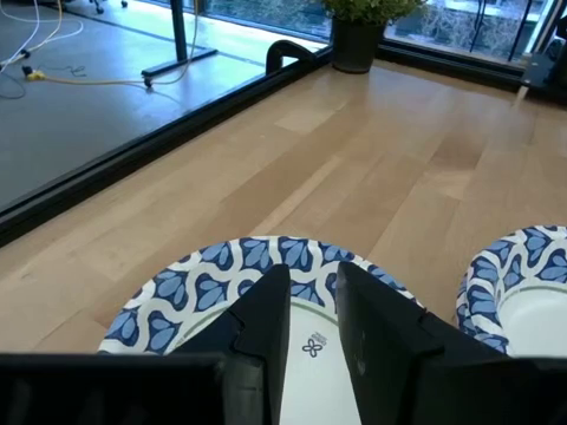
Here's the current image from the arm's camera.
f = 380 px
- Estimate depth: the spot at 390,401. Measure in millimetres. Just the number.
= 67
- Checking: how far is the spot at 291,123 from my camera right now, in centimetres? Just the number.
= 46.9
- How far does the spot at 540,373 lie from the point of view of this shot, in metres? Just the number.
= 0.034
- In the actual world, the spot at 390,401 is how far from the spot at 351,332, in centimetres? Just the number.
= 2.2
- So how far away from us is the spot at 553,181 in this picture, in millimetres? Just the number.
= 415
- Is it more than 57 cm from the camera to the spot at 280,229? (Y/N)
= N.
